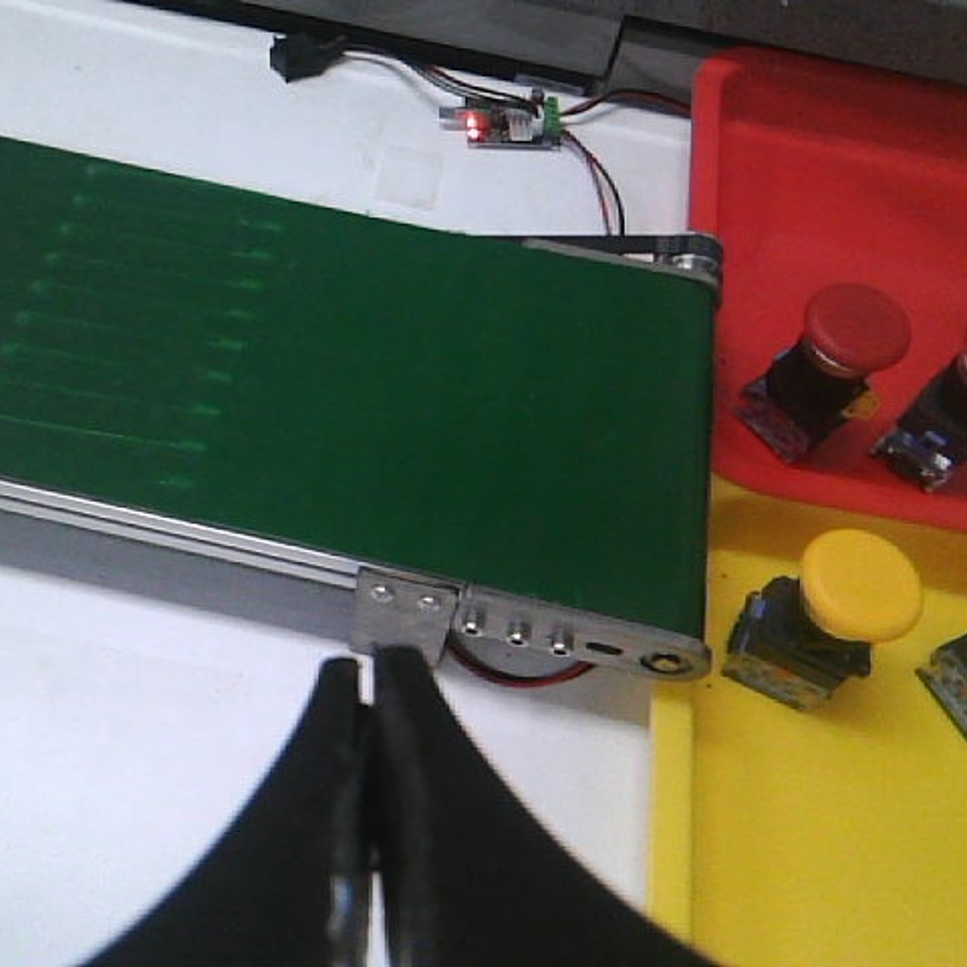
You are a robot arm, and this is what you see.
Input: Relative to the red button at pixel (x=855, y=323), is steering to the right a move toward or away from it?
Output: toward
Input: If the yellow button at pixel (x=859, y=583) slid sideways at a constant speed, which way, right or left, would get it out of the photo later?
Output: left
